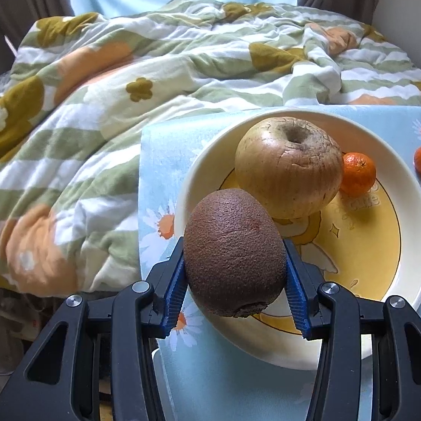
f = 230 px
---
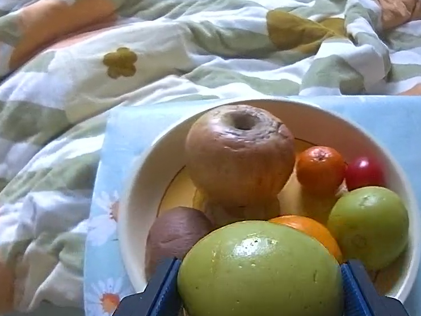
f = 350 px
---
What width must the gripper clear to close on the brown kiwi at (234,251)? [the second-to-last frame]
45 millimeters
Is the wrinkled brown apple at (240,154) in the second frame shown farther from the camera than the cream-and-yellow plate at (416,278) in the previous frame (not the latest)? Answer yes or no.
yes
